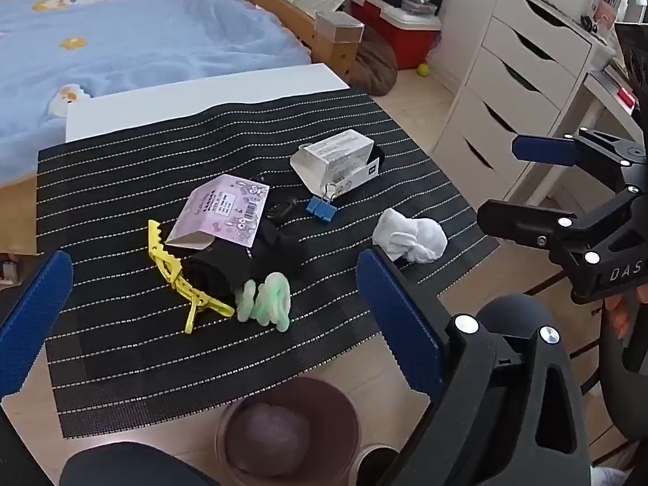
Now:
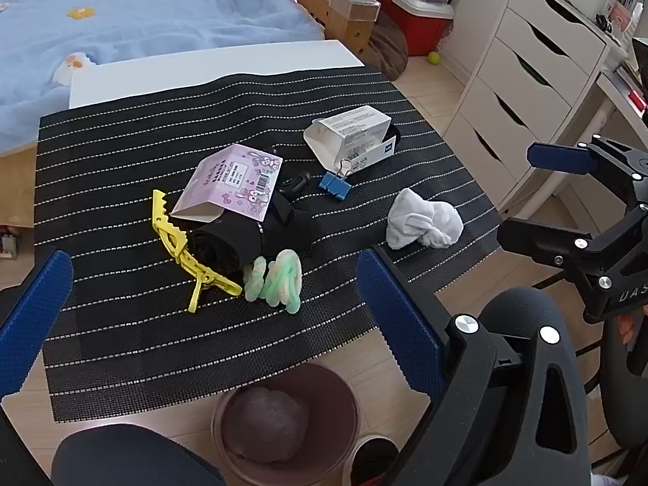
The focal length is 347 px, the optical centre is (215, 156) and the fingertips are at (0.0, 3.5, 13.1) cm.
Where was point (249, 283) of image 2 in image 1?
[241, 304]
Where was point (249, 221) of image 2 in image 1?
[238, 248]
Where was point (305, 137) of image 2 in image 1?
[292, 163]
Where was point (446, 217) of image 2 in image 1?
[429, 233]
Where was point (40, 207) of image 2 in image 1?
[42, 238]
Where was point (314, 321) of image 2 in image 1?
[304, 337]
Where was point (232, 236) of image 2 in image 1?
[223, 262]
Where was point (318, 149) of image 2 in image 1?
[305, 174]
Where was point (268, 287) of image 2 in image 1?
[258, 308]
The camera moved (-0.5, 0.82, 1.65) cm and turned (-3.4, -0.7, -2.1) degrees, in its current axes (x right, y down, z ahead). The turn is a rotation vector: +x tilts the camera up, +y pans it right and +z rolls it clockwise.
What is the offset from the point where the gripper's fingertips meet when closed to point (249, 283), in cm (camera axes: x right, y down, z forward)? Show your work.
Same point in image 1: (241, 304)
Lens distortion: small
Without the rotation = (241, 304) rotated by (3.4, 0.7, 2.1) degrees = (240, 281)
Shift in x = 240 - 249 = -9 px, too small to triangulate
Depth ≈ 21.3 cm
Right of the camera ≈ 2.2 cm
Down from the camera ≈ 8.2 cm
Offset = (right, down, depth) - fingertips = (2.2, 8.2, 21.3) - (0.0, 3.5, 13.1) = (2.2, 4.7, 8.2) cm
Between the fingers? no
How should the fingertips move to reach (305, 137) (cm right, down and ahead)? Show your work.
Same point in image 1: (292, 163)
Lens distortion: small
Without the rotation = (292, 163) rotated by (3.4, 0.7, 2.1) degrees = (297, 145)
Shift in x = 297 - 305 = -8 px, too small to triangulate
Depth ≈ 32.2 cm
Right of the camera ≈ 8.6 cm
Down from the camera ≈ -1.8 cm
Offset = (right, down, depth) - fingertips = (8.6, -1.8, 32.2) - (0.0, 3.5, 13.1) = (8.6, -5.3, 19.1) cm
Between the fingers? no
